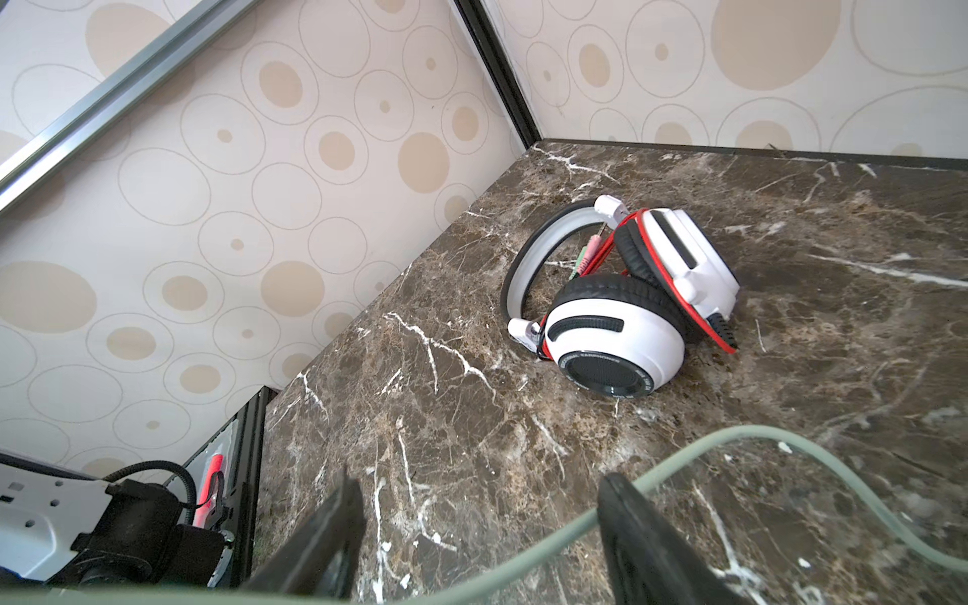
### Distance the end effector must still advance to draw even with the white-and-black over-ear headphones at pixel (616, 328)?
around 12.4 cm

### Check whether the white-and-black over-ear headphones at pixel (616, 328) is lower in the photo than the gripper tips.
no

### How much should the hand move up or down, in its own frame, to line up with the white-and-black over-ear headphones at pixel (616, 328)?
down by 2.7 cm

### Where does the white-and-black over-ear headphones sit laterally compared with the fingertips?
right by 8.8 cm

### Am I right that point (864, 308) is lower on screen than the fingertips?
no

